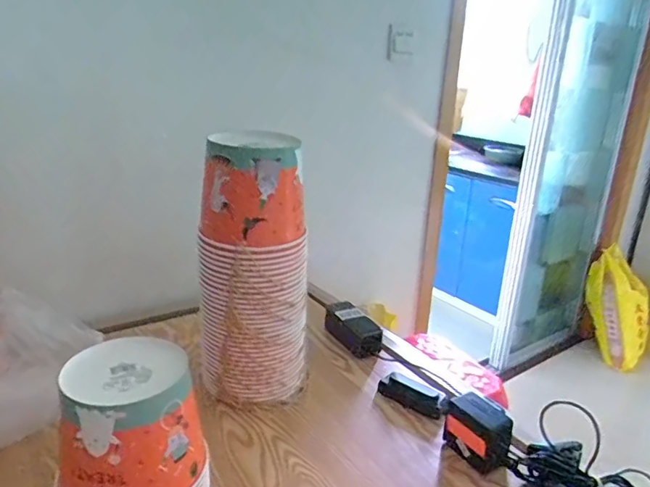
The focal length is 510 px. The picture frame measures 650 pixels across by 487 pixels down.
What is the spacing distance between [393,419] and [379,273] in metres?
1.272

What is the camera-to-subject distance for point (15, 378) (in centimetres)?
68.6

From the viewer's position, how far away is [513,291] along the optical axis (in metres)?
2.265

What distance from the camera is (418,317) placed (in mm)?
2138

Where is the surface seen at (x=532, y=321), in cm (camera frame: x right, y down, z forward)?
(93.2, 35.0, 227.2)

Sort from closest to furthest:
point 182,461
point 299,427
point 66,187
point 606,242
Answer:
point 182,461 → point 299,427 → point 66,187 → point 606,242

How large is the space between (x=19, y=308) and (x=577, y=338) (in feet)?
7.314

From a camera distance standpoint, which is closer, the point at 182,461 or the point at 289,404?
the point at 182,461

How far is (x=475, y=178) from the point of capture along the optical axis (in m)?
2.543

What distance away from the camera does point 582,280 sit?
7.184 ft

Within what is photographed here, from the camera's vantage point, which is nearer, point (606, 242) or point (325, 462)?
point (325, 462)

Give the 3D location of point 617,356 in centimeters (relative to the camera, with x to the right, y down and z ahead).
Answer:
(134.0, 51.6, 231.9)

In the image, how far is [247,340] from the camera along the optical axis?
71.9 cm

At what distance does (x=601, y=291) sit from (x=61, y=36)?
7.206ft

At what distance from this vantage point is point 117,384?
0.533 metres

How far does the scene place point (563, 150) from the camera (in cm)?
204.0

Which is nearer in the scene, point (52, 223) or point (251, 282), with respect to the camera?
point (251, 282)

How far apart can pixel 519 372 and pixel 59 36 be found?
7.177 feet

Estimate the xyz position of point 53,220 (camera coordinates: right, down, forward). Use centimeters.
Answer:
(-54.0, -4.5, 100.6)

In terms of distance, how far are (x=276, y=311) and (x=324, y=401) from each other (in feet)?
0.583

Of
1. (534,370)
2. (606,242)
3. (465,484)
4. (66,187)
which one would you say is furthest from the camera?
(534,370)

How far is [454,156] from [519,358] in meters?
0.999

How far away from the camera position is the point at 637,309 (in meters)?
2.254
